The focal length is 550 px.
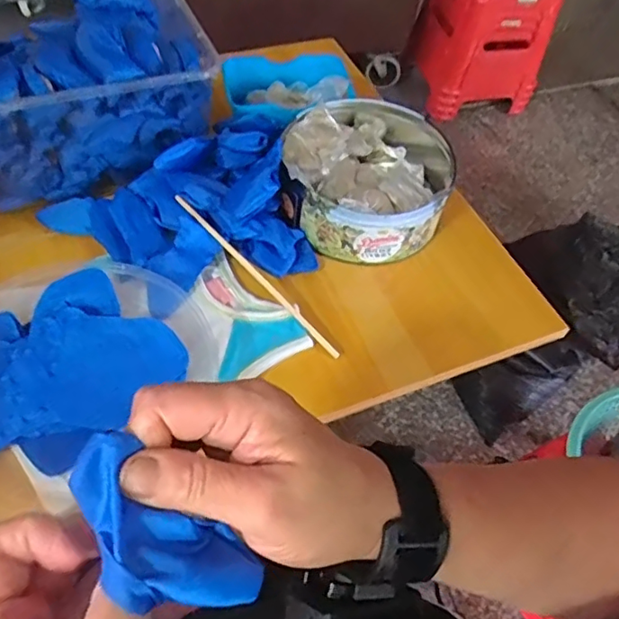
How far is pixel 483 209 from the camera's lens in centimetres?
133.4

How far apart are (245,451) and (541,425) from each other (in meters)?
0.915

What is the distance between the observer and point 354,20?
4.367ft

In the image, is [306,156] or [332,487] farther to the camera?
[306,156]

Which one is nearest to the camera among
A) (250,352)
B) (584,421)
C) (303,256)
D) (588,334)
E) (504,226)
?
(250,352)

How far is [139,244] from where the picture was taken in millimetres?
542

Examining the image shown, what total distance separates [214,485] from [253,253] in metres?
0.361

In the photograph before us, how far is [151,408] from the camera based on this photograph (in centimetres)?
22.3

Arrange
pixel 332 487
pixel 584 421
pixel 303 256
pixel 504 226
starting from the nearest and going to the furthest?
pixel 332 487 → pixel 303 256 → pixel 584 421 → pixel 504 226

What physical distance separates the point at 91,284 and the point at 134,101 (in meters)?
0.182

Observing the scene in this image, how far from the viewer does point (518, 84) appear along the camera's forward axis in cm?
143.4

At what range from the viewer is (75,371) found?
0.468m

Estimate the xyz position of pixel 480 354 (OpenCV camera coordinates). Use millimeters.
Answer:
(161, 42, 522)

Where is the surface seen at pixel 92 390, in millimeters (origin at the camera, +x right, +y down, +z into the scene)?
(-181, 67, 463)

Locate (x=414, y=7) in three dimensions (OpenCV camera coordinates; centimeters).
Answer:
(24.6, -70.9, 130.0)

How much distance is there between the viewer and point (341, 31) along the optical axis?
1.360 m

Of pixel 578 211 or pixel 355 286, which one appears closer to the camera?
pixel 355 286

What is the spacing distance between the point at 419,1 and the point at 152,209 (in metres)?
1.051

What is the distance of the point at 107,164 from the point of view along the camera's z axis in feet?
1.880

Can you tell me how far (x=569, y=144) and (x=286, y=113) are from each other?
1115 millimetres

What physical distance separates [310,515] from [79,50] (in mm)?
507

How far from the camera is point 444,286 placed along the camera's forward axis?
0.575 meters

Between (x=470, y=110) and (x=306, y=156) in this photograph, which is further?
(x=470, y=110)
